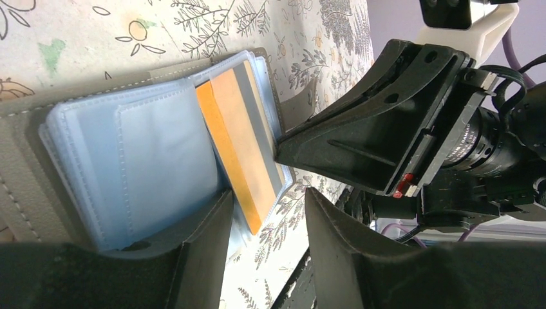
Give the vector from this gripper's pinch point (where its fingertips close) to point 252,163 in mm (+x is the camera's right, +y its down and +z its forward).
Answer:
(-10, -15, 7)

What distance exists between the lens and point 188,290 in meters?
0.072

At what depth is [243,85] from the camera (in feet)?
0.496

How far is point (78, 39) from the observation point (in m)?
0.094

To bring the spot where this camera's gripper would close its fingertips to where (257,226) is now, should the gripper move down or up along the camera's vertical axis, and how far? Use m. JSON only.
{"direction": "down", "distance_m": 0.021}

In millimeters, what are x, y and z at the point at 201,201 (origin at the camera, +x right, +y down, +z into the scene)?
(-33, 20, 124)

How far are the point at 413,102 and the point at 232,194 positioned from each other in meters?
0.126

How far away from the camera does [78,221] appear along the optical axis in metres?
0.090

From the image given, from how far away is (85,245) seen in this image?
91mm

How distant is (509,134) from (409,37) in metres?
0.445

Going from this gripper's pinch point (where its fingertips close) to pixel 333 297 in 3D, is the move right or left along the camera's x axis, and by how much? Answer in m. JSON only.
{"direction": "right", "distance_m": 0.020}

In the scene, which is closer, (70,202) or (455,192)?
(70,202)

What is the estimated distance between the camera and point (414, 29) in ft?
1.844

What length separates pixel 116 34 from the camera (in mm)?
106

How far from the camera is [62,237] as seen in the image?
8.7 cm

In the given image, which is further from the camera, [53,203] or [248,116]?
[248,116]

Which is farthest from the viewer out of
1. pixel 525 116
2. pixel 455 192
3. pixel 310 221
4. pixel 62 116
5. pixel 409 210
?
pixel 409 210

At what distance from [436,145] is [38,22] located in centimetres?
20.5

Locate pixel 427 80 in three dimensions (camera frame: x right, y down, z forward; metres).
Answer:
(0.090, -0.045, 0.161)

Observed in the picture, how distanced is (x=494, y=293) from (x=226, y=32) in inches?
6.66

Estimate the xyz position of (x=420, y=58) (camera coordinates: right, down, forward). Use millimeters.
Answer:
(91, -62, 171)

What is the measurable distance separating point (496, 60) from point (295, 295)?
0.580 metres

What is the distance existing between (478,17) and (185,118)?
18.9 cm

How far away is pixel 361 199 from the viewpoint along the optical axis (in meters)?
0.377

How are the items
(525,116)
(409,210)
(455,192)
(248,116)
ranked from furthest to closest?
(409,210) → (455,192) → (525,116) → (248,116)

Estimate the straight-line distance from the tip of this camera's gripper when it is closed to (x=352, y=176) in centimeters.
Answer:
7.3

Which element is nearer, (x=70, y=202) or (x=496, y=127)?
(x=70, y=202)
